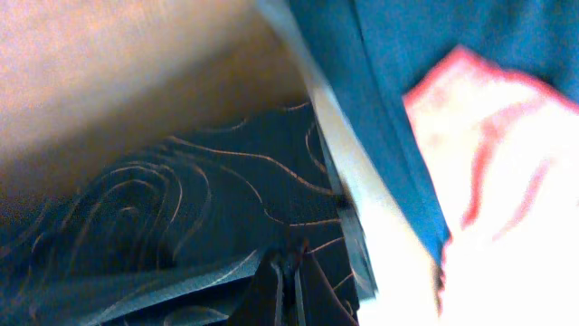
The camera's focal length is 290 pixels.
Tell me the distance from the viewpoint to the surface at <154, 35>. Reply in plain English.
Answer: Measured from the camera, the surface at <154, 35> is 172 mm away.
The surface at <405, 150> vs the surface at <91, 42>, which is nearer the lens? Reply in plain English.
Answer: In the depth comparison of the surface at <405, 150> and the surface at <91, 42>, the closer one is the surface at <91, 42>.
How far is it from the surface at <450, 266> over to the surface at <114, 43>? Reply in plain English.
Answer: The direct distance between the surface at <450, 266> and the surface at <114, 43> works out to 298 mm.
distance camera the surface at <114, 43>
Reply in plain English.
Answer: Measured from the camera, the surface at <114, 43> is 171 mm away.
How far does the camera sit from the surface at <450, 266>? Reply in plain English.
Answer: The surface at <450, 266> appears at a camera distance of 247 mm.
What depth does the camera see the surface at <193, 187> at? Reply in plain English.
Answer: In camera coordinates, the surface at <193, 187> has a depth of 191 mm.
